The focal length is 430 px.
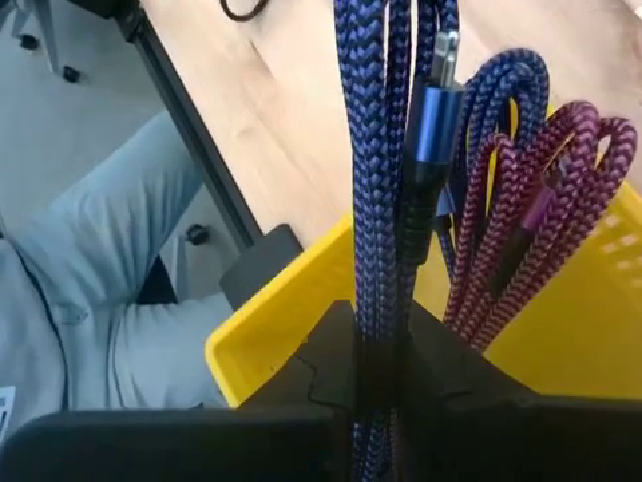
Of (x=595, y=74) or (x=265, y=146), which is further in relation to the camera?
(x=265, y=146)

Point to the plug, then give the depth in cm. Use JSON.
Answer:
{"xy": [427, 127], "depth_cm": 7.2}

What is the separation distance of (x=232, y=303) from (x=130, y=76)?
1.547m

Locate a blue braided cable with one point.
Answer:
[372, 159]

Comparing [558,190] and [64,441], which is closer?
[64,441]

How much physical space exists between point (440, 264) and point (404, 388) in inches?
5.05

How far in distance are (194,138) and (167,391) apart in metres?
0.455

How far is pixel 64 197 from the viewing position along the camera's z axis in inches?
27.74

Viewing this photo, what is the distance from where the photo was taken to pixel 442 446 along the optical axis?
60 millimetres

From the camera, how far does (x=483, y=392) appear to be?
0.203ft

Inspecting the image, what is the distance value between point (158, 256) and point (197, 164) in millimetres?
566

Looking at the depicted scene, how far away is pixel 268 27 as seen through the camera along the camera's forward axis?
256 mm

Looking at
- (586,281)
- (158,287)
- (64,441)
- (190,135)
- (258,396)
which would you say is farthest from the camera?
(158,287)

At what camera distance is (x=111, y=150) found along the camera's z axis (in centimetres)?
158.0

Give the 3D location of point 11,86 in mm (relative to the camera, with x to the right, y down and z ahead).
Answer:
(-1395, -696, 1962)

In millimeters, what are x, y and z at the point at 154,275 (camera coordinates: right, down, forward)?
(-299, 61, 784)

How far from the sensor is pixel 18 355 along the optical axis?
562mm

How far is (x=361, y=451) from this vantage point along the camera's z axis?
8.7cm

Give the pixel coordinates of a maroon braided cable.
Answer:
(530, 201)

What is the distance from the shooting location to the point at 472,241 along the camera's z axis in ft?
0.347
